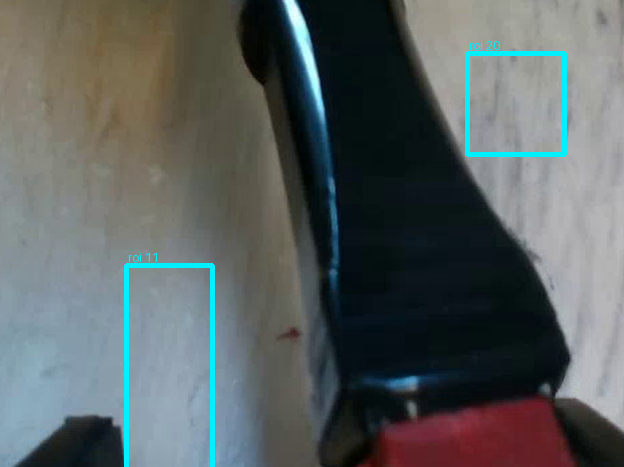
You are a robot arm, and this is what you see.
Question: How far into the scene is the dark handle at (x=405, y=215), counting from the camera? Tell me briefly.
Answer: Close to 100 millimeters.

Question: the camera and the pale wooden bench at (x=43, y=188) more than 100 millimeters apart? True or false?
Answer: true

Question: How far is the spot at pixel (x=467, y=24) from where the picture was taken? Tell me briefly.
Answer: It's roughly 230 millimeters from the lens.

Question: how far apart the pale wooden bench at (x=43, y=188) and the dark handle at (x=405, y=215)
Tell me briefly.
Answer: Approximately 131 millimeters.

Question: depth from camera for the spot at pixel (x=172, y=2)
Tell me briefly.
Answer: Around 227 millimeters.

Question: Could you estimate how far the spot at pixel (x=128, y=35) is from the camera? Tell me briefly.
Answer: 222 millimeters from the camera.

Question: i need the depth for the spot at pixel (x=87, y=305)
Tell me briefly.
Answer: It's roughly 195 millimeters from the lens.

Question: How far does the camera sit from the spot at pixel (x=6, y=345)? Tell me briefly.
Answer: That's 190 millimeters.

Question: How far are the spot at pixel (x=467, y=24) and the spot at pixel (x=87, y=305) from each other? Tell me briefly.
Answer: roughly 127 millimeters

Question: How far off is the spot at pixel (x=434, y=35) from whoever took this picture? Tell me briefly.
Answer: That's 228 millimeters.

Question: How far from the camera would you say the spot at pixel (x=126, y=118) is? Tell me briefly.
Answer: Depth: 213 millimeters.

